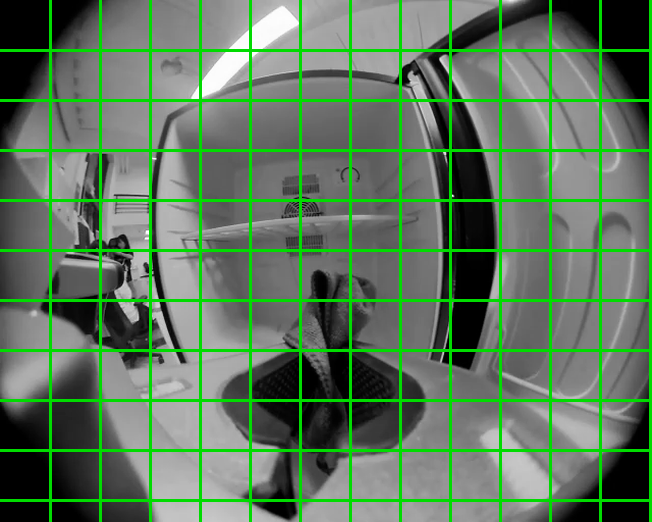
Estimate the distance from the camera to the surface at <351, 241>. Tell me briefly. Looks like 36.4 centimeters.
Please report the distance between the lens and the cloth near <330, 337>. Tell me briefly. About 9.0 centimeters.
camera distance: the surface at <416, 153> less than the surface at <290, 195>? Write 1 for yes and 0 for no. 1
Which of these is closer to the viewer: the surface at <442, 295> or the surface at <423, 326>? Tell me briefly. The surface at <442, 295>.
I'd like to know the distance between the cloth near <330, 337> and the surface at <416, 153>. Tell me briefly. Straight line: 23.9 centimeters.
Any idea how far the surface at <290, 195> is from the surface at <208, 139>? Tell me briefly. About 21.1 centimeters, straight-line.
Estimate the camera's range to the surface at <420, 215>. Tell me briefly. 18.7 centimeters or so.
